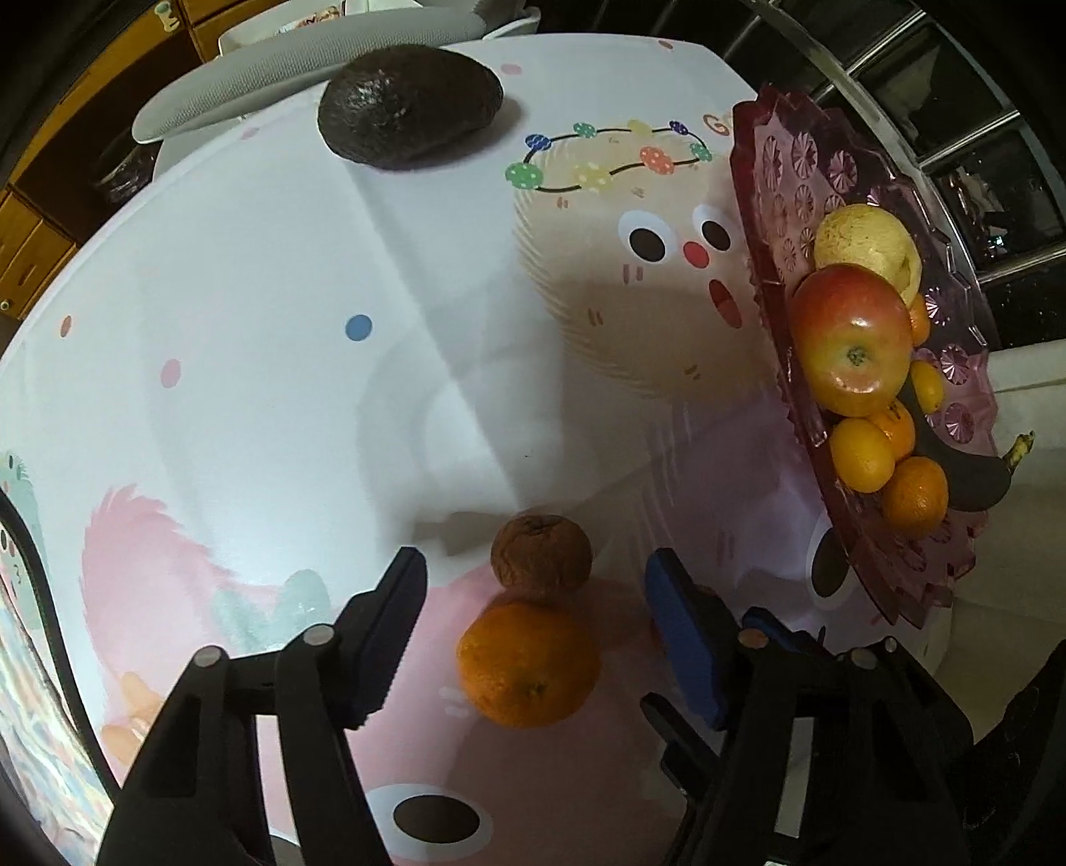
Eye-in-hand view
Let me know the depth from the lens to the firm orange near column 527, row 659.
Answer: It's 11.2 centimeters away.
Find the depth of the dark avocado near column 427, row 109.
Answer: Roughly 11.1 centimeters.
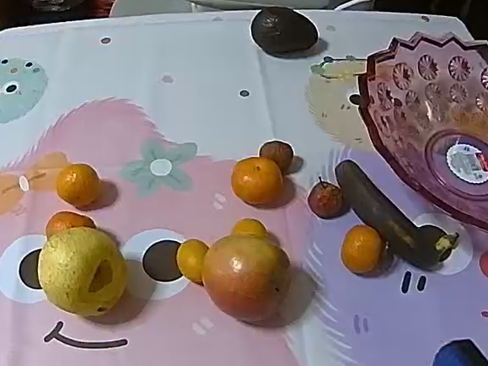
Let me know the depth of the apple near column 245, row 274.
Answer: It's 37.7 centimeters away.
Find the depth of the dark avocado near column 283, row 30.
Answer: Roughly 57.8 centimeters.
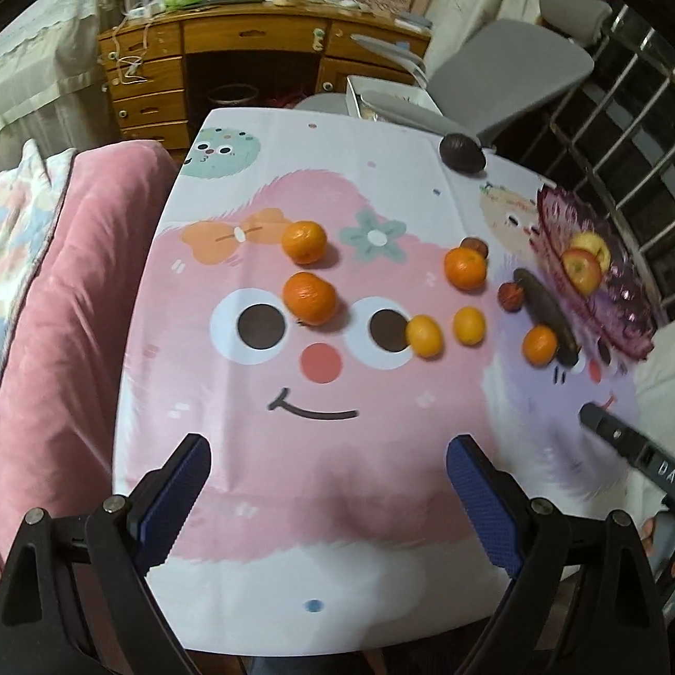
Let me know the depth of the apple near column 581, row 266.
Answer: It's 30.2 centimeters away.
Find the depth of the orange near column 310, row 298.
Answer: Roughly 23.7 centimeters.
